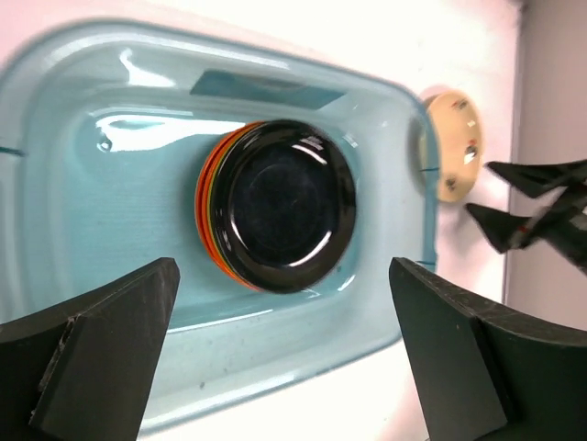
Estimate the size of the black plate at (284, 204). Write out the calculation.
True span: about 14.5 cm
Opposite edges: (282, 120), (282, 292)
Span in the image = 292 - 120 = 172 px
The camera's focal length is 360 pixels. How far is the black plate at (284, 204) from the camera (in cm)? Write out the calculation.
Distance = focal length * true span / span in the image = 360 * 14.5 / 172 = 30.3 cm
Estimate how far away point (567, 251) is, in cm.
43.7
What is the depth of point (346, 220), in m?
0.35
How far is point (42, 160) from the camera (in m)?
0.24
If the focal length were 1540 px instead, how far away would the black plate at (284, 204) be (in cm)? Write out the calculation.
Distance = focal length * true span / span in the image = 1540 * 14.5 / 172 = 129.8 cm
